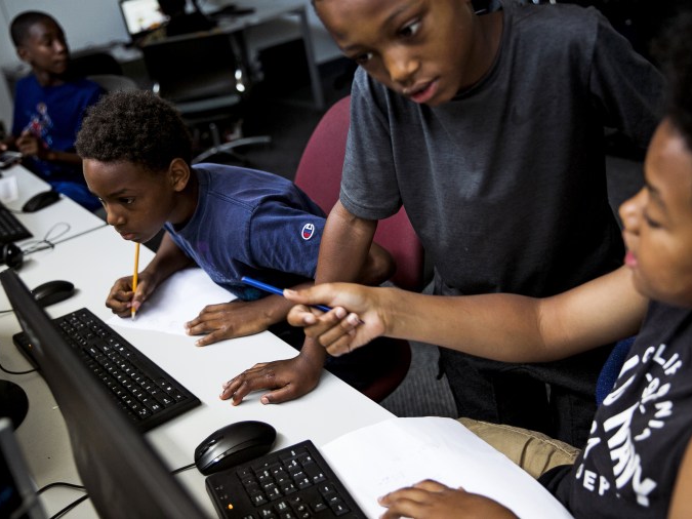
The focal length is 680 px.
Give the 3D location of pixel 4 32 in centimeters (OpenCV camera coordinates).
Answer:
(-255, -169, 503)

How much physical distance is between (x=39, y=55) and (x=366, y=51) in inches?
99.9

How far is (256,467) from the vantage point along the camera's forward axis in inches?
36.9

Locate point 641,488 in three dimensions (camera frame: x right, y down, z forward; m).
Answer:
(0.32, 0.25, 0.75)

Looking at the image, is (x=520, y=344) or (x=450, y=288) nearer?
(x=520, y=344)

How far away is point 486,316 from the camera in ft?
3.36

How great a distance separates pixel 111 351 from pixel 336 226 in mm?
487

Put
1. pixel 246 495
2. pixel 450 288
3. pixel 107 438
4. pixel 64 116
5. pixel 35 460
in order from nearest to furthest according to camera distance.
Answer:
pixel 107 438 < pixel 246 495 < pixel 35 460 < pixel 450 288 < pixel 64 116

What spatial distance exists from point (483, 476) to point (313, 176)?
1.02 metres

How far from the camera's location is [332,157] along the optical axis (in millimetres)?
1684

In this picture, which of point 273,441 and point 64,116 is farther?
point 64,116

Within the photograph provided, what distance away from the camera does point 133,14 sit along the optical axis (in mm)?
5250

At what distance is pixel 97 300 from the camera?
1.54 meters

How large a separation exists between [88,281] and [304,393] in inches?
30.9

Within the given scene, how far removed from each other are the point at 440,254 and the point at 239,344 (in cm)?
41

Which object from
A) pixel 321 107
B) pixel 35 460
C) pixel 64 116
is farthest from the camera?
pixel 321 107

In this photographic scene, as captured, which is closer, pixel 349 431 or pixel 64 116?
pixel 349 431

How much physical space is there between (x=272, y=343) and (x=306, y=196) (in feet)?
1.35

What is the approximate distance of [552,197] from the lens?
111 cm

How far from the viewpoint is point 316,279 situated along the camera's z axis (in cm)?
128

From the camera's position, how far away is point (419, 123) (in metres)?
1.13

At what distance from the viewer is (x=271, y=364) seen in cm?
115

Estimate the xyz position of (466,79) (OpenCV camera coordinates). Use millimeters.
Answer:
(185, -275, 1043)
